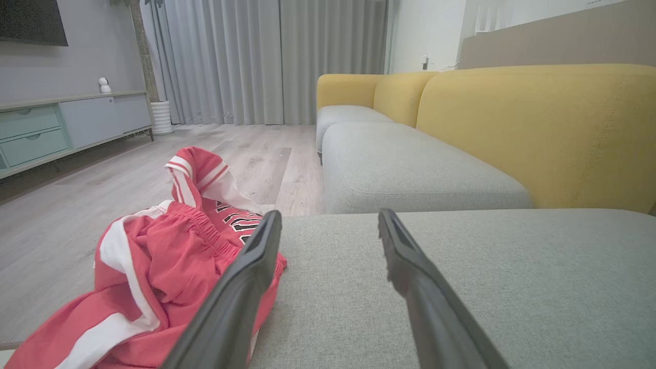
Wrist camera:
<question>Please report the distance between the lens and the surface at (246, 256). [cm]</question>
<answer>8.0 centimeters.</answer>
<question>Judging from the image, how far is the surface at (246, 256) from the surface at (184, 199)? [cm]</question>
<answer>25.7 centimeters.</answer>
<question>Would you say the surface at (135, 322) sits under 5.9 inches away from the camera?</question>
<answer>No.</answer>
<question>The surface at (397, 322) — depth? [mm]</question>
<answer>252 millimeters.</answer>
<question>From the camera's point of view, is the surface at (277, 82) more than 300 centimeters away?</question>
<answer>Yes.</answer>
